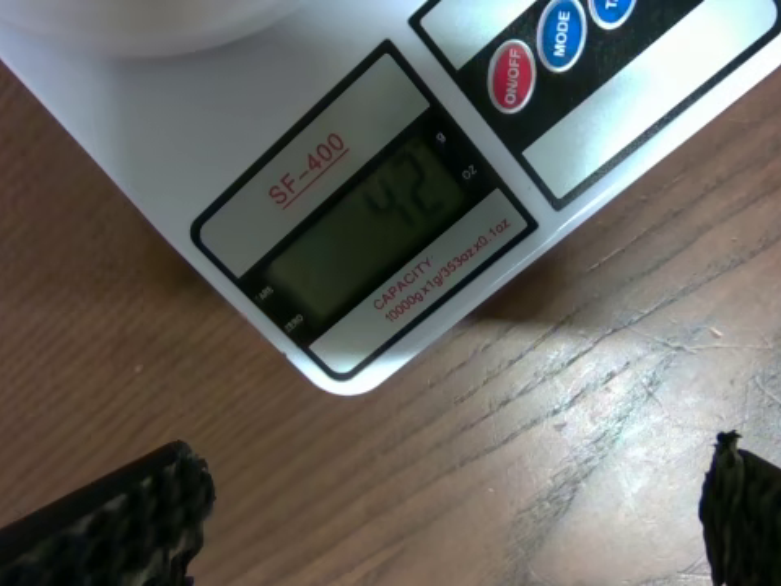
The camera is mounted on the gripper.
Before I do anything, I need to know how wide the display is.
2.2 centimeters
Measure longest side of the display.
5.0 centimeters
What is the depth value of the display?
13.0 centimeters
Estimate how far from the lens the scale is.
12.5 centimeters
